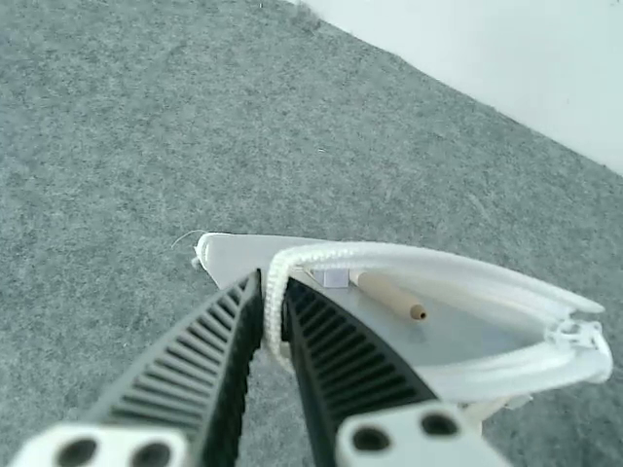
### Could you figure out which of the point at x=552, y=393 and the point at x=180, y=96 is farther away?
point at x=180, y=96

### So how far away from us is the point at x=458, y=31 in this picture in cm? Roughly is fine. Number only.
40

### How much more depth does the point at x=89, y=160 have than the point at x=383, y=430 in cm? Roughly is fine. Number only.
25

